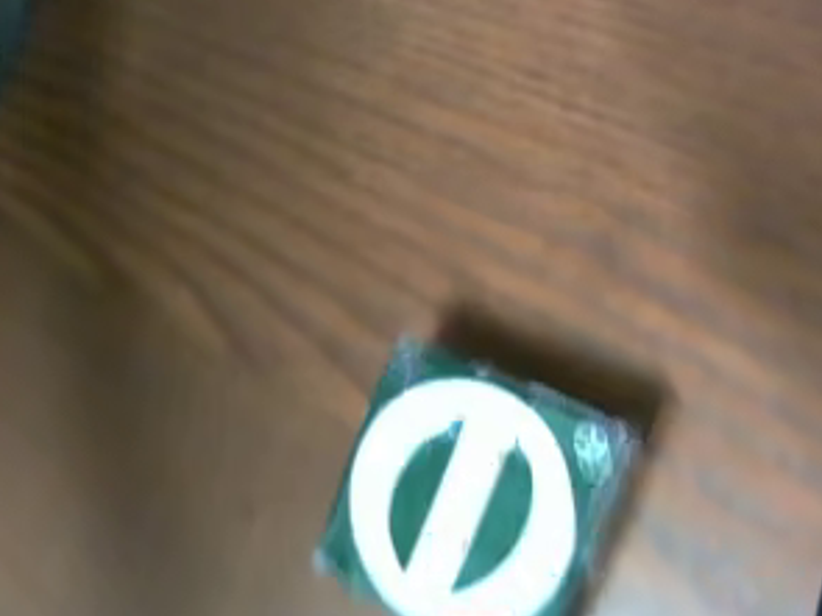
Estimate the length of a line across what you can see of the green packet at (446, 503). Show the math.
Physical size ~ 6.3 cm
Opposite edges: (349, 468), (598, 559)
Apparent size = sqrt((598 - 349)**2 + (559 - 468)**2) = 265 px
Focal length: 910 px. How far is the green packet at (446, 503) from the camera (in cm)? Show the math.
Distance from the camera = focal length * physical size / apparent size = 910 * 6.3 / 265 = 21.6 cm
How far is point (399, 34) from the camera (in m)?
0.273
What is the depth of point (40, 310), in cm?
33.4
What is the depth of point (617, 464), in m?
0.206
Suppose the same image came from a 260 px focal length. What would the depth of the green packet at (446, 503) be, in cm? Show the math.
Distance from the camera = focal length * physical size / apparent size = 260 * 6.3 / 265 = 6.2 cm
